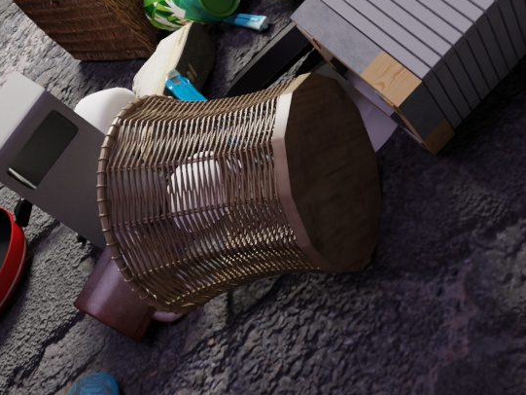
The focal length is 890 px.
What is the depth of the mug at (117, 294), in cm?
100.6
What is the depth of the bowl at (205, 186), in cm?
107.7
